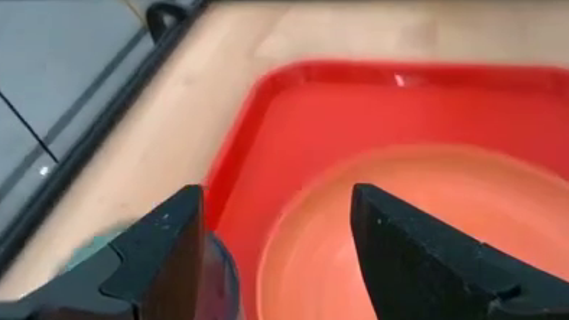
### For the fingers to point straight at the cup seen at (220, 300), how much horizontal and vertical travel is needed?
1.7 cm left, 7.7 cm down.

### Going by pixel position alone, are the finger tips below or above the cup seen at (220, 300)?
Above.

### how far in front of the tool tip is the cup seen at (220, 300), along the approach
6.2 cm.

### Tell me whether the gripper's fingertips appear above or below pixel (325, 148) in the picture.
Below.

